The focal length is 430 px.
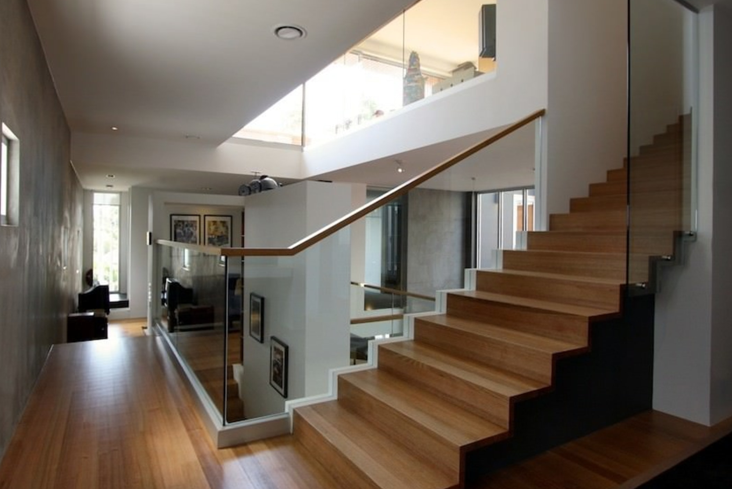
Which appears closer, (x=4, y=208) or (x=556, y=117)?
(x=4, y=208)

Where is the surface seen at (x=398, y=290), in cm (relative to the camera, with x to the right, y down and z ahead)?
(29, 41, 392)

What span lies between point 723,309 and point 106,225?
39.6ft

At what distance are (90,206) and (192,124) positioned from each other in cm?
657

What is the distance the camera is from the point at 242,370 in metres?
3.39

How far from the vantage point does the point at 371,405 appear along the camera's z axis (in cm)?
275

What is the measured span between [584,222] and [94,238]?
11.2 metres

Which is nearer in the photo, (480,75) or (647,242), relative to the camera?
(647,242)

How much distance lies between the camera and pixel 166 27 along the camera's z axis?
306 cm

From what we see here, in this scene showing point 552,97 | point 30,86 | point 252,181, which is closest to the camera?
point 30,86

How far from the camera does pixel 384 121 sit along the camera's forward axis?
5.96 m

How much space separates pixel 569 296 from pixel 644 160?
1096 mm

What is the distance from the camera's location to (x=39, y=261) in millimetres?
3532

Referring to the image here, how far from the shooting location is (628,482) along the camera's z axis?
2.49 m

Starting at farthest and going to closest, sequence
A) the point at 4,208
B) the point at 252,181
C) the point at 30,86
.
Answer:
the point at 252,181, the point at 30,86, the point at 4,208

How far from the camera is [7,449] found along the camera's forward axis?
2.48m

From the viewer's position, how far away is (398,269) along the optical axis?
163 inches

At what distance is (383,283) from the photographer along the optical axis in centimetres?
416

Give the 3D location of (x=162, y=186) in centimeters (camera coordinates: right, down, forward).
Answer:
(-453, -129, 918)

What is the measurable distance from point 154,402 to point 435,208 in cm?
298

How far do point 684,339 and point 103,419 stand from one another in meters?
4.38

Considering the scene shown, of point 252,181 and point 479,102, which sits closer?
point 479,102

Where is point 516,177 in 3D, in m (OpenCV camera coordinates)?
(1.76, -0.79, 5.13)
